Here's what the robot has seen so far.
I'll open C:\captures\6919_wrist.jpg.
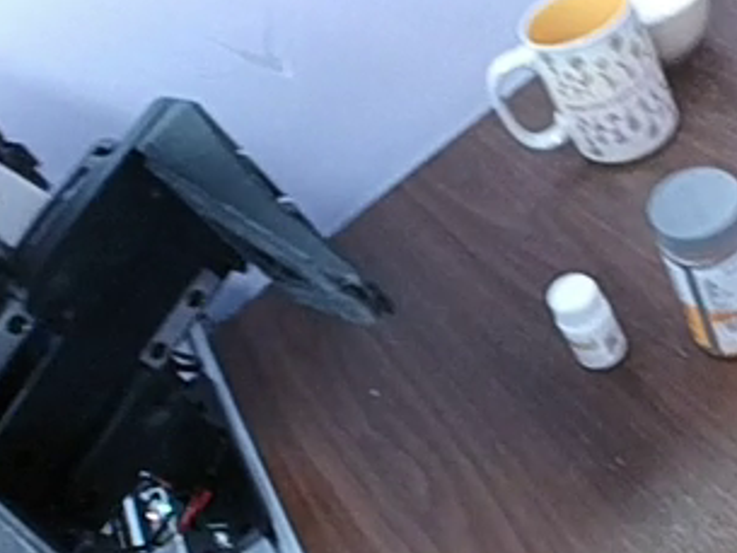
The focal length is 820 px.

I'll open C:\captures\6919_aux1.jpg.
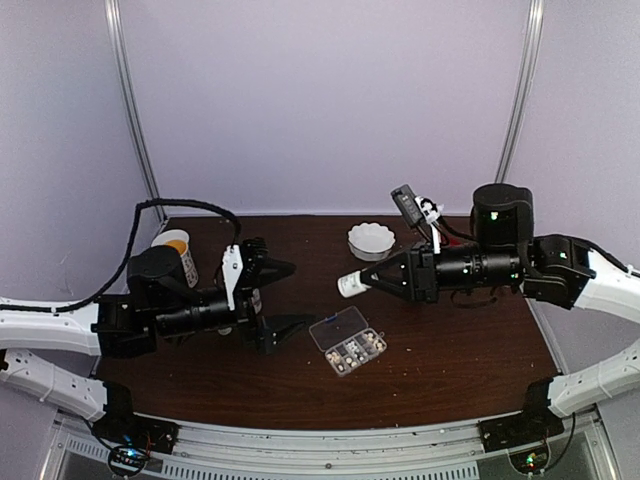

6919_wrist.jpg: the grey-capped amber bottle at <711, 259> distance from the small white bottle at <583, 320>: 10 cm
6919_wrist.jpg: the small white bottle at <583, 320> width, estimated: 4 cm
